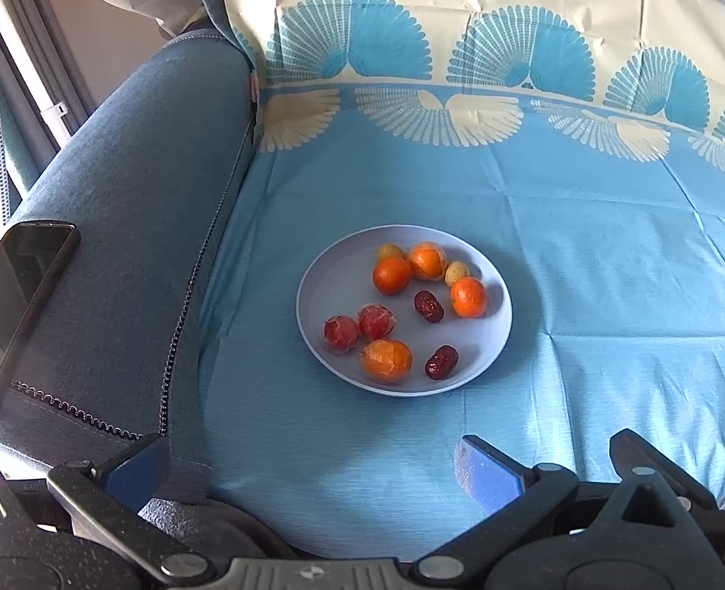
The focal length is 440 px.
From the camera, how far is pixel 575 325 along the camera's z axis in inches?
15.59

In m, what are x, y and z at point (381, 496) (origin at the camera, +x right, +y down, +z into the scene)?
(0.017, 0.152, 0.307)

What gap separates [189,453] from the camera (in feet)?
0.969

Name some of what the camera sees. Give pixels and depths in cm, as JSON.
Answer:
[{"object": "pale blue plate", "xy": [328, 268], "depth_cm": 43.1}, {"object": "patterned cloth", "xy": [621, 292], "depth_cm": 42.2}, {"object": "blue sofa armrest", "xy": [122, 222], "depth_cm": 32.1}, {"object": "black phone", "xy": [2, 309], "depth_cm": 22.3}]

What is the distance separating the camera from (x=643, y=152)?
1.934ft

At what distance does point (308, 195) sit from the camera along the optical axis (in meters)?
0.535

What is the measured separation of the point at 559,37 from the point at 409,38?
25.9 centimetres

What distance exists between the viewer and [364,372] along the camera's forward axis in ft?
1.203

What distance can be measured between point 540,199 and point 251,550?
50.2cm

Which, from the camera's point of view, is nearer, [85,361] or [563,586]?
[563,586]

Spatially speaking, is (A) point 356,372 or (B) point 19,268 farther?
(A) point 356,372

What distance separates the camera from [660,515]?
71 millimetres

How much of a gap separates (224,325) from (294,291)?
0.260ft

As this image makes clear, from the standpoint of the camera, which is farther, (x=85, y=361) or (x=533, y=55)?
(x=533, y=55)

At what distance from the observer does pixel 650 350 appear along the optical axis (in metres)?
0.372

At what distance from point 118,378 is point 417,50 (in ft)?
2.066

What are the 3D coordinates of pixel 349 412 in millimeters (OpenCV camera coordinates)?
(-10, 96, 349)

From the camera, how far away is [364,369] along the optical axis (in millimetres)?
368
